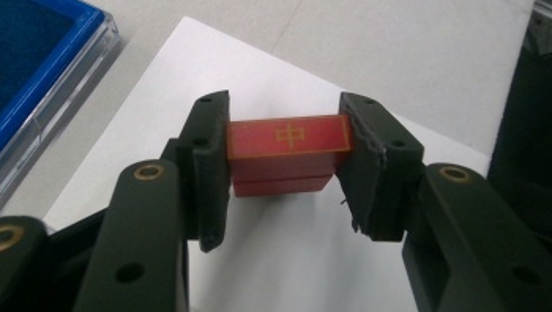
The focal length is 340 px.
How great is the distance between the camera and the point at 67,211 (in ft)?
0.402

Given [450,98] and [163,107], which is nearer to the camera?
[163,107]

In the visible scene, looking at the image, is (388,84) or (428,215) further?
(388,84)

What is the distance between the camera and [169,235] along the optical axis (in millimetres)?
59

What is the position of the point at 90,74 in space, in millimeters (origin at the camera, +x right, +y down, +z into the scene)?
(-78, -34, 139)

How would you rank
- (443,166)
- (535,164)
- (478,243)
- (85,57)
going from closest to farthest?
1. (478,243)
2. (443,166)
3. (85,57)
4. (535,164)

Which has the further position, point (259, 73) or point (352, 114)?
point (259, 73)

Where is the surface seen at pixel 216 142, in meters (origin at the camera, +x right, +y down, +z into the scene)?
(-0.014, -0.003, 0.083)

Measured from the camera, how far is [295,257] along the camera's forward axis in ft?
0.422

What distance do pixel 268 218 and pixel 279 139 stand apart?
45mm

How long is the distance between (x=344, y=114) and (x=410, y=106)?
2.52 inches

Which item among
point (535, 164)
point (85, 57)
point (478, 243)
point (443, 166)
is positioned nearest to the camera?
point (478, 243)

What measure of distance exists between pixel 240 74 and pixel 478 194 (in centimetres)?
10.5

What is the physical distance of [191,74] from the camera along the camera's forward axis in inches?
5.74

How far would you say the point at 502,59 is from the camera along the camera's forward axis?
17.1 cm

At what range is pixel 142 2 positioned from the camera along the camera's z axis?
15.4 cm

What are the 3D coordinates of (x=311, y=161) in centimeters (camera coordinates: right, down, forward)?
(1.0, 0.2, 10.2)

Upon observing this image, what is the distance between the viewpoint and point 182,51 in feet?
0.488

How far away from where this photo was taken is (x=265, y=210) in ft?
0.435

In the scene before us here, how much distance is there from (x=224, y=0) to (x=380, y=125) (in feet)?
0.355

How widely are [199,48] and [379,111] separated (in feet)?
0.292

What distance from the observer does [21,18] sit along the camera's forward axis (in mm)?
129
